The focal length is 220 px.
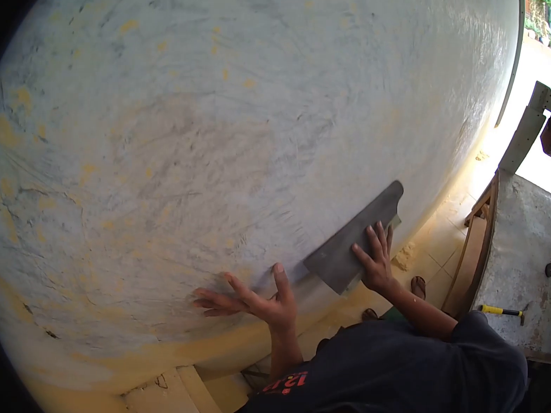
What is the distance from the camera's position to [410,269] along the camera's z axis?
1.225 m

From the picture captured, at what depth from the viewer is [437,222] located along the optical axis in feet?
4.098

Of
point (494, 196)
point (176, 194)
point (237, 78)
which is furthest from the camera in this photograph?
point (494, 196)

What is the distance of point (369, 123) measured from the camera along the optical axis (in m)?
0.212

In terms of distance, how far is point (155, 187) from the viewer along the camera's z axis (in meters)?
0.138

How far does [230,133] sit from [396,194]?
344 millimetres

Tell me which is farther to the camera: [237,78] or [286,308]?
[286,308]

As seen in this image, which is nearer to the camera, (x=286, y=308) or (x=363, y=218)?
(x=286, y=308)

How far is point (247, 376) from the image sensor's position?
1406 mm

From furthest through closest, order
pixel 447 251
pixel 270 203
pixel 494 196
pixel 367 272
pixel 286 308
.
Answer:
pixel 447 251 → pixel 494 196 → pixel 367 272 → pixel 286 308 → pixel 270 203

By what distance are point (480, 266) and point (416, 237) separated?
29.44 inches

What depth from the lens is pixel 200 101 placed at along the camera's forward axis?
0.117 meters

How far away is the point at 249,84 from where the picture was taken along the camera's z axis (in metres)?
0.125

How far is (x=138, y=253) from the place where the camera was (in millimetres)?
164

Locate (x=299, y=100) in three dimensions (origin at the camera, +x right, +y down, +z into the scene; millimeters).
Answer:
(17, -82, 153)

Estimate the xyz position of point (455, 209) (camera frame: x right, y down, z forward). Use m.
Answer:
(1.342, 0.029, 1.205)

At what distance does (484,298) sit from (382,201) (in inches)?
27.72

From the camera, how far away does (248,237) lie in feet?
0.778

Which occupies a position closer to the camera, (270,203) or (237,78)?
(237,78)

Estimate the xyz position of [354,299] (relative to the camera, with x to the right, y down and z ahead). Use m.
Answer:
(0.481, 0.589, 1.204)

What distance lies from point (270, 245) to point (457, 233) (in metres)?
1.588

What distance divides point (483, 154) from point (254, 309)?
222.0 cm

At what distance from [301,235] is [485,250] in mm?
883
